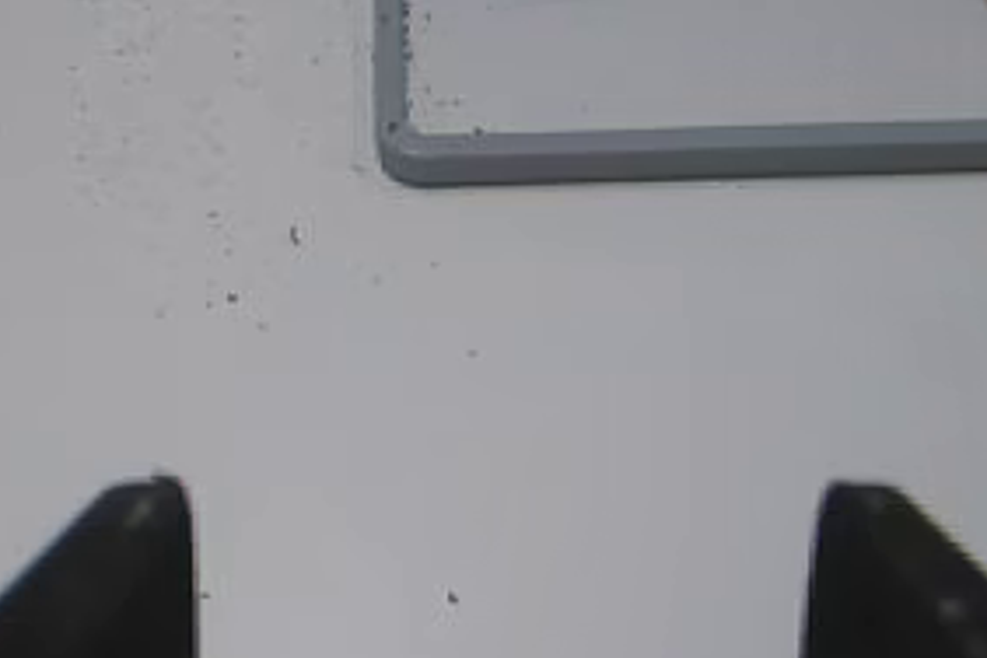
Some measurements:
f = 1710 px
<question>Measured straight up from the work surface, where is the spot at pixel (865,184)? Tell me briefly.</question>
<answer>It's 0.000 metres up.</answer>
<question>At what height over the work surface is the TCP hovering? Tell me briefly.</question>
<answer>I'd estimate 0.211 metres.</answer>
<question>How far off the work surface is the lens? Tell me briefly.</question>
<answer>The camera is at 0.325 metres.</answer>
